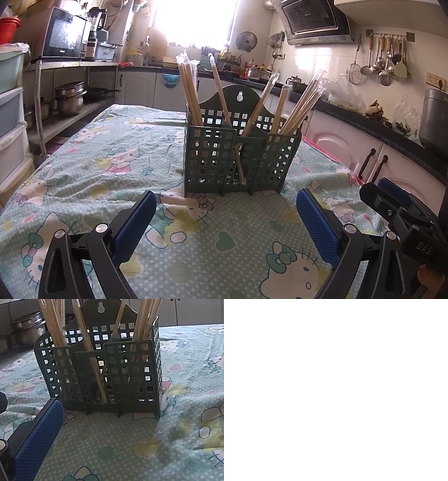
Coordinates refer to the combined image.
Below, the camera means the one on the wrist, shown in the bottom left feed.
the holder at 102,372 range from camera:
28 centimeters
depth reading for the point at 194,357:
42 centimeters
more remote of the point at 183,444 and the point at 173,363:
The point at 173,363
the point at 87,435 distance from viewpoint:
27 centimeters
